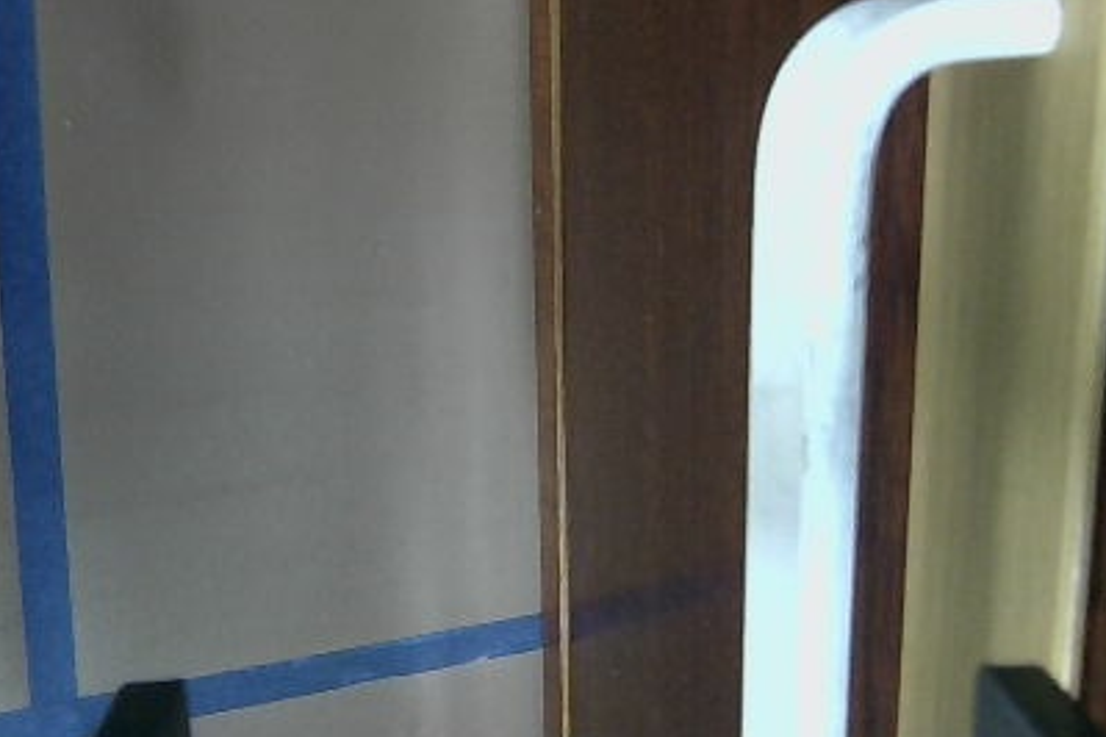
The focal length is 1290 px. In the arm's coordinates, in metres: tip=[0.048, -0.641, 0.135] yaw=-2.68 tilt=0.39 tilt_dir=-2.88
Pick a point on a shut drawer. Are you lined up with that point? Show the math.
Shut drawer: pixel (688, 264)
Going straight down, the gripper lands at: (300, 391)
Gap right in the image ≈ 0.058 m
Gap up in the image ≈ 0.037 m
Image right, in the arm's axes = (cos(yaw), sin(yaw)) = (cos(-2.68), sin(-2.68)) = (-0.895, -0.445)
Image up, in the arm's axes = (-sin(yaw), cos(yaw)) = (0.445, -0.895)
Move = gap right × image right + gap up × image up = 0.058 × (-0.895, -0.445) + 0.037 × (0.445, -0.895) = (-0.035, -0.059) m
Goal = tip + move = (0.048, -0.641) + (-0.035, -0.059) = (0.013, -0.700) m
Distance to move = √((-0.035)² + (-0.059)²) = 0.069 m
Lined up (within 0.02 m)? 0.069 ≥ 0.02, so no
